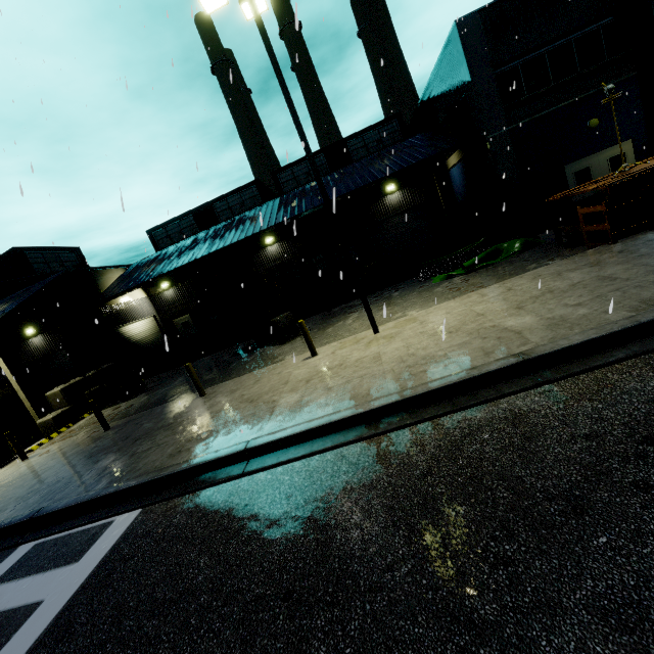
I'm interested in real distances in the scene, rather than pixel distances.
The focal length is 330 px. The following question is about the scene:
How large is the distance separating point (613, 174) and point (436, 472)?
39.0 ft

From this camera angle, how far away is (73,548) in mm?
5586

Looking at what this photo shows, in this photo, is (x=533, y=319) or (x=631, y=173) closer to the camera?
(x=533, y=319)

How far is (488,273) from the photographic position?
40.5 feet

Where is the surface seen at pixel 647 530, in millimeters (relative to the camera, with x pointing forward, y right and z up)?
(2574, 2522, -1605)

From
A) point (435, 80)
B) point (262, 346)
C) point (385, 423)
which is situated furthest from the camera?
point (435, 80)

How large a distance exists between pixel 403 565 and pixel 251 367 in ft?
34.1

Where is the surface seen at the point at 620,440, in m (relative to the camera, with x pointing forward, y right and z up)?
(3.44, 3.09, -1.20)

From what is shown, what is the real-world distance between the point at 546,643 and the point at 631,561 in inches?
35.8

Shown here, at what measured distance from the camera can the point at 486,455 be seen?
396 centimetres

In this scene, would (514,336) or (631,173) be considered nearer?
(514,336)

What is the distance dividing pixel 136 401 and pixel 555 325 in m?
16.6

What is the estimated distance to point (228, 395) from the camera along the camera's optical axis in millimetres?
9727

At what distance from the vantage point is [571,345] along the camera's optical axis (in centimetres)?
503

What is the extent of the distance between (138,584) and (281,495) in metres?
2.02

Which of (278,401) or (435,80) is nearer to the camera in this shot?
(278,401)

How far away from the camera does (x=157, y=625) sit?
348cm

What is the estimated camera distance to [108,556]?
4977 mm

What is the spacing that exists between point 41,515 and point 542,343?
10.2 meters

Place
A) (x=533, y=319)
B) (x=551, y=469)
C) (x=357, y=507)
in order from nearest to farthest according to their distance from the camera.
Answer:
(x=551, y=469), (x=357, y=507), (x=533, y=319)

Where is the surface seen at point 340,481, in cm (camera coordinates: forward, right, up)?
(454, 19, -215)

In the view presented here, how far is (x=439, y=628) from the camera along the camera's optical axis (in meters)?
2.49

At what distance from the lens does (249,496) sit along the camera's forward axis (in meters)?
5.04
